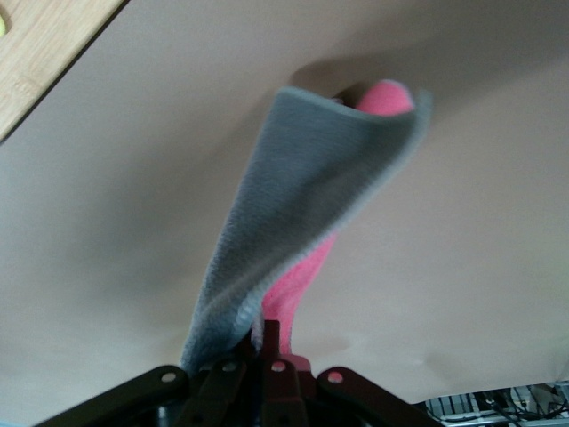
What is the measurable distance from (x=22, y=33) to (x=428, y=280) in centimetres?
44.2

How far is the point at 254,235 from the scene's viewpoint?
187 mm

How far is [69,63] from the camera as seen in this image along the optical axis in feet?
0.787

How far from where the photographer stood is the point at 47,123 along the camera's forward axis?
282 millimetres

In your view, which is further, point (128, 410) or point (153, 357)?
point (153, 357)

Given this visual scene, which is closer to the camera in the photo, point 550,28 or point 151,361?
point 550,28

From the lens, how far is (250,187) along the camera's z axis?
201 mm

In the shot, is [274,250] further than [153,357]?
No

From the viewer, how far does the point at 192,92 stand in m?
0.257

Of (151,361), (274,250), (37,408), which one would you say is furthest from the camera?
(37,408)

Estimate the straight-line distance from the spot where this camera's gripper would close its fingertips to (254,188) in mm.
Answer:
84

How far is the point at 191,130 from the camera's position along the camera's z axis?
280mm

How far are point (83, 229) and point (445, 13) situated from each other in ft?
1.285

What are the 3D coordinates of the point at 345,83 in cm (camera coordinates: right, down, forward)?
(4.2, -9.5, 24.6)

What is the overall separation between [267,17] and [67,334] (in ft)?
2.008

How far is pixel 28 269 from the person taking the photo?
0.441 meters

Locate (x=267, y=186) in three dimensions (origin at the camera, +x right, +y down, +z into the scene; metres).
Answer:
(-0.011, -0.016, 0.199)

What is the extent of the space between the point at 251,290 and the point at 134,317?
0.436 m

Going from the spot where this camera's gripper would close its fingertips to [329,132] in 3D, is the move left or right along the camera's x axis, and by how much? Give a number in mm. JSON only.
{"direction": "right", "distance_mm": 38}

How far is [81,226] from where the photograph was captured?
1.230 ft

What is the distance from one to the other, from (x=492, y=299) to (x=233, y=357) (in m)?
0.429

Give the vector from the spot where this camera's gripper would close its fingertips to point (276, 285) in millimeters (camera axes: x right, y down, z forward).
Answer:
(6, -23, 16)

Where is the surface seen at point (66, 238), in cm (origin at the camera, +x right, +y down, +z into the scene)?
(-25.3, 2.7, 39.2)

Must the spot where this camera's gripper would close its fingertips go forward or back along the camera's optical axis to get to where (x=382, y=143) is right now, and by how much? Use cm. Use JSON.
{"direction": "forward", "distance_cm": 5.0}

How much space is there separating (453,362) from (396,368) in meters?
0.099

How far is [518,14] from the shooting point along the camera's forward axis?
0.689ft

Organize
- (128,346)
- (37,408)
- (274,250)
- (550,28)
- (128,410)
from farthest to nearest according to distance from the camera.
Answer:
1. (37,408)
2. (128,346)
3. (550,28)
4. (274,250)
5. (128,410)
